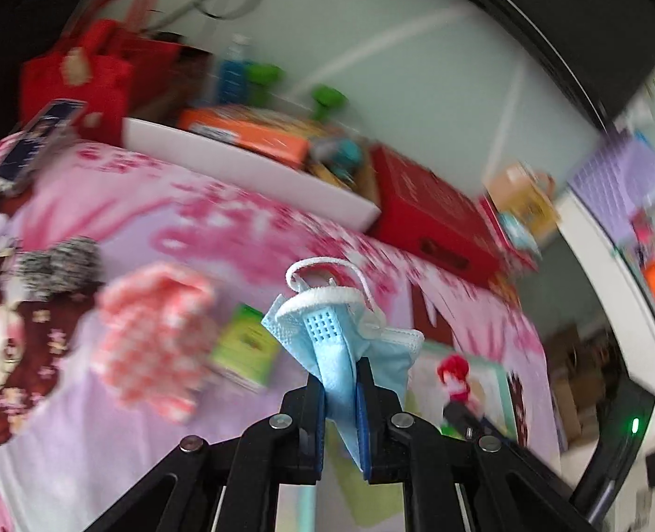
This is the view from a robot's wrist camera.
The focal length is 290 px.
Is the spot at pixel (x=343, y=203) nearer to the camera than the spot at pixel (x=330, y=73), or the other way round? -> spot at pixel (x=343, y=203)
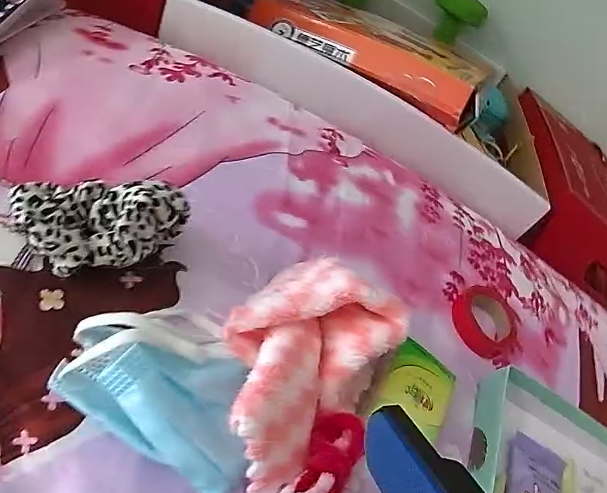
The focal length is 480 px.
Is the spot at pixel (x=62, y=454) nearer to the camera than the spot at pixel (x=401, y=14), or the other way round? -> spot at pixel (x=62, y=454)
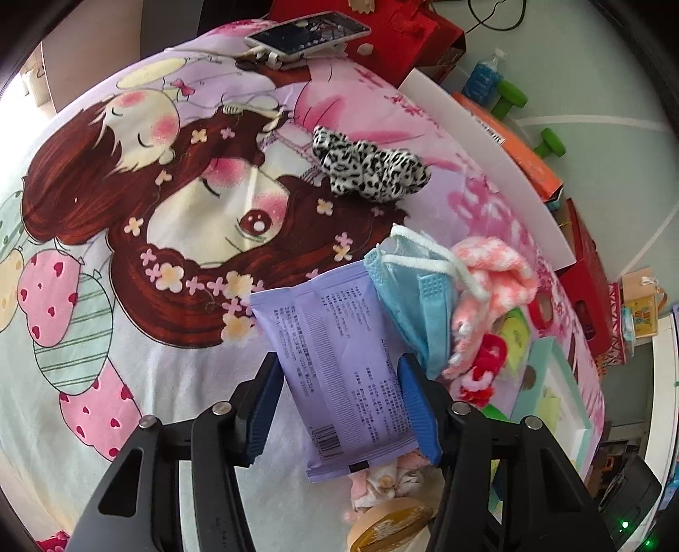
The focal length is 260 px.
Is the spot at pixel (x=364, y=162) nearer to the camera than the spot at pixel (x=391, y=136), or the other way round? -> spot at pixel (x=364, y=162)
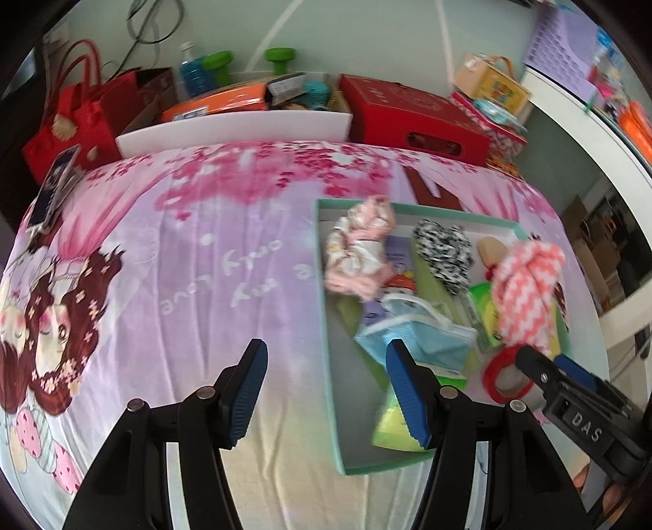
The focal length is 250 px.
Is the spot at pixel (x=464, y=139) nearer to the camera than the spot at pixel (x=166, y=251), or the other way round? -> spot at pixel (x=166, y=251)
